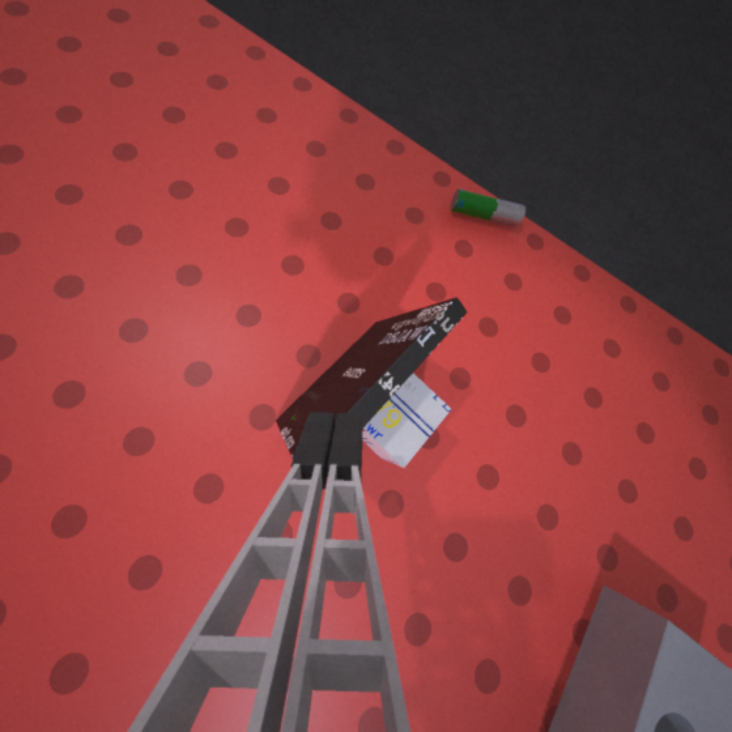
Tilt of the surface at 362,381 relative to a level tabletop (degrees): 70
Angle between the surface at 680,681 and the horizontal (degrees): 0
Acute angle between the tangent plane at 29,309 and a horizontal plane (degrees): 0
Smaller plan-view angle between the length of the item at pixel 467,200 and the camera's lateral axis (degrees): 8
